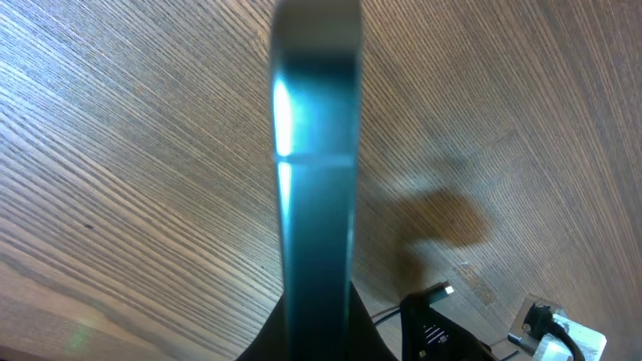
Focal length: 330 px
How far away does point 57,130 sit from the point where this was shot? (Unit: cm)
19.0 centimetres

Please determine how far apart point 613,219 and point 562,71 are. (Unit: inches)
7.2 inches

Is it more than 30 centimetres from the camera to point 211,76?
nope

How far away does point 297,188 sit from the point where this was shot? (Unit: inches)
1.8 inches

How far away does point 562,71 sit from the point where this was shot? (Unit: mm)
218 millimetres

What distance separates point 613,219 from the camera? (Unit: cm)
30.7 centimetres

